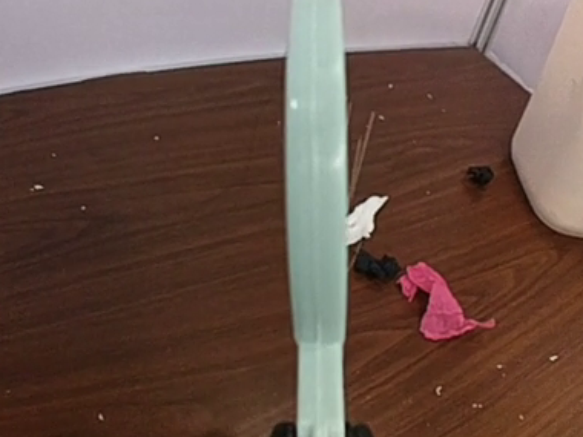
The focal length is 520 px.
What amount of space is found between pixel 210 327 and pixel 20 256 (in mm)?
175

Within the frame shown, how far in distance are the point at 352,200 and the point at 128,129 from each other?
25.1cm

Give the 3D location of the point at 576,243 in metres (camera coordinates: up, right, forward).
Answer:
(-0.033, 0.328, 0.536)

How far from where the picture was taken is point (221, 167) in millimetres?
521

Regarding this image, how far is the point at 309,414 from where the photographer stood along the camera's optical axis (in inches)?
3.35

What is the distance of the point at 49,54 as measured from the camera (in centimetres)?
56.2

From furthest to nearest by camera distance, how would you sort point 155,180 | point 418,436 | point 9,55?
point 9,55 > point 155,180 > point 418,436

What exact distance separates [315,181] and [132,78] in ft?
1.921

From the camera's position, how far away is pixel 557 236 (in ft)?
1.759

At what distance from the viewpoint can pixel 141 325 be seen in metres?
0.382

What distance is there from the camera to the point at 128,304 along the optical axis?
392 millimetres

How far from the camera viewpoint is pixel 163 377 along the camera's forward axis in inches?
14.02

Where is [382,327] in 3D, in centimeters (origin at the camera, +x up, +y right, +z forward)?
(-9.1, 7.5, 41.9)

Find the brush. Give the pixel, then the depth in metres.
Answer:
(316,180), 0.081 metres

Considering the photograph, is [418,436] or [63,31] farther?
[63,31]

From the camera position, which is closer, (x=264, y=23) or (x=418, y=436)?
(x=418, y=436)

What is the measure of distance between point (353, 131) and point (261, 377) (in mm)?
339

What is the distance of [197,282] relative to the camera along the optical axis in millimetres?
419
